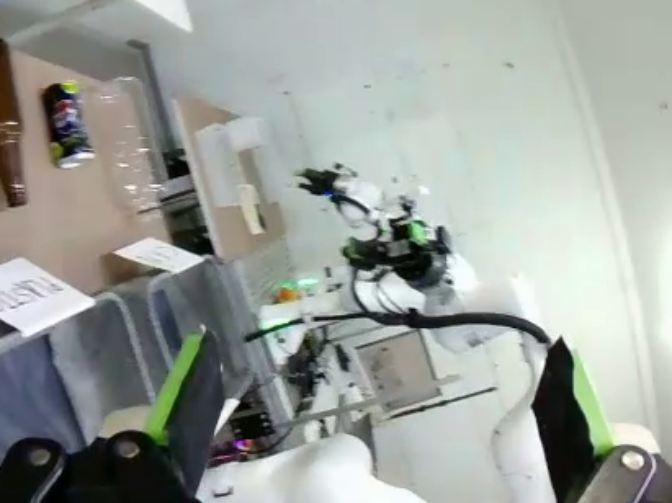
Tell me the distance from the camera to the spot at [602, 333]. A rough figure will do. Answer in a sentence.
Answer: In this image, the depth of the spot at [602, 333] is roughly 354cm.
Which sits closer to the camera, the black can or the spot at [329, 49], in this frame? Answer in a sentence.
Answer: Weighing the black can against the spot at [329, 49] for camera distance, the nearer is the black can.
190cm: is the spot at [553, 100] farther than that from the camera? Yes or no?
Answer: Yes.
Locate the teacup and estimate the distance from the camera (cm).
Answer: The camera can't see the teacup from here.
